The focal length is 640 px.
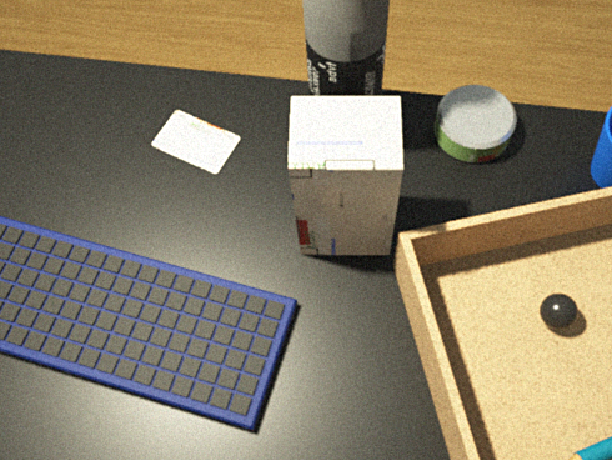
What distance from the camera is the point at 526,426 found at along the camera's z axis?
568mm

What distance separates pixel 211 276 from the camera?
2.098 ft

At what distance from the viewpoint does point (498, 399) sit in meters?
0.581

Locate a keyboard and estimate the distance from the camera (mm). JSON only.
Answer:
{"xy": [79, 308], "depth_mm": 629}

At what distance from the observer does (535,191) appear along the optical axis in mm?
679

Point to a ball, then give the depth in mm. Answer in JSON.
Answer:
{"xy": [558, 311], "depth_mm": 581}

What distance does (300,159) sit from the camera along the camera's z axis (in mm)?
514

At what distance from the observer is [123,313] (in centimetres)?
62.4

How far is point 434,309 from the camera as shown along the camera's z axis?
62.3 centimetres

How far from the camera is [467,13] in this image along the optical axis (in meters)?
2.052
